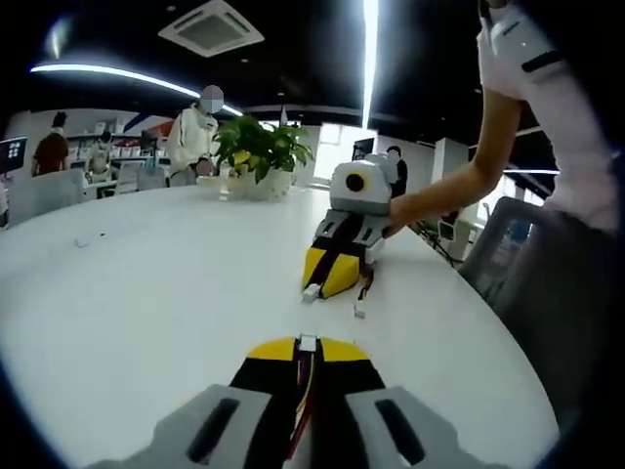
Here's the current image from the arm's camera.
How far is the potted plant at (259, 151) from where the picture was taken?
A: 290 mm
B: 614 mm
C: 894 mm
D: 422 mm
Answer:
B: 614 mm
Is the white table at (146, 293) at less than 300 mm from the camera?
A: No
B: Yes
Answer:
B: Yes
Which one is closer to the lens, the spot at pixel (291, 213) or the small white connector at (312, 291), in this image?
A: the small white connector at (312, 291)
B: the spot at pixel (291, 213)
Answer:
A: the small white connector at (312, 291)
